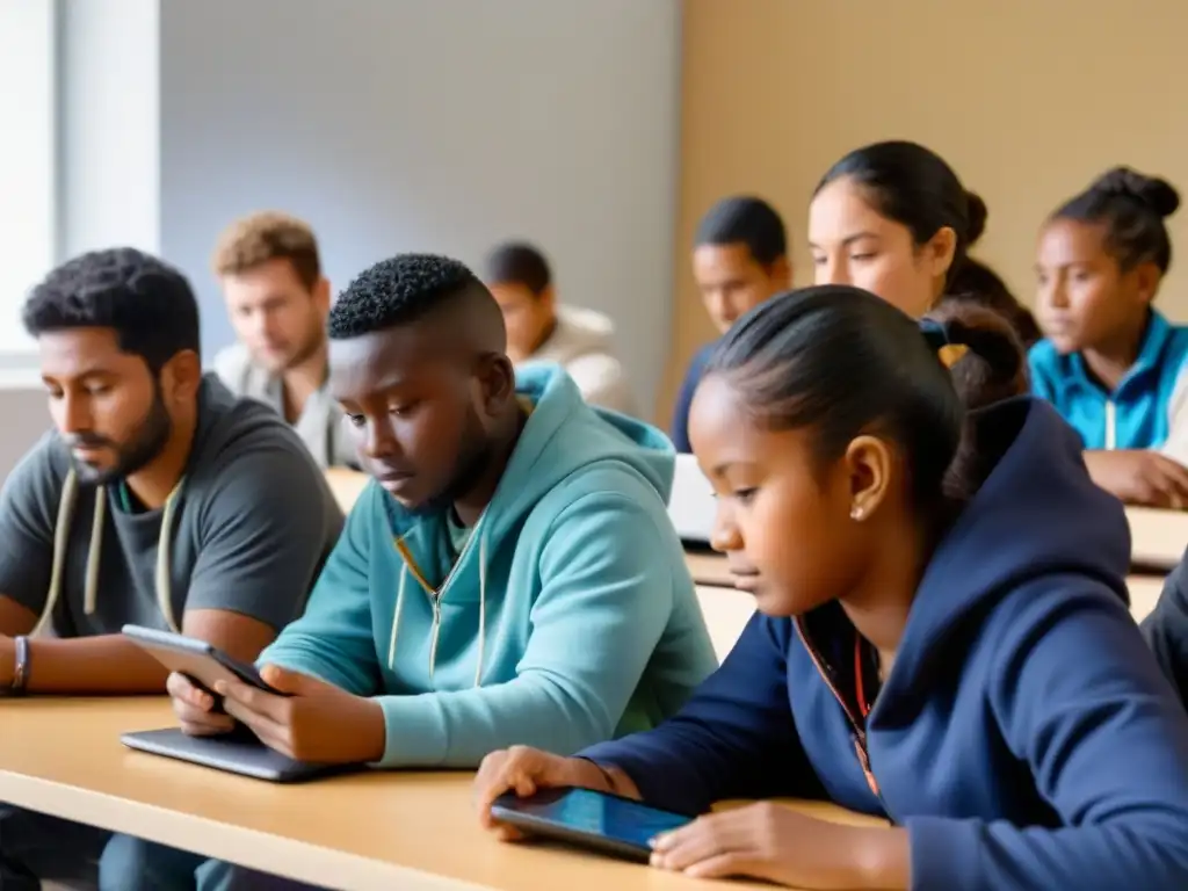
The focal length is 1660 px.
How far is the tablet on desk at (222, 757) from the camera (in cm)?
148.2
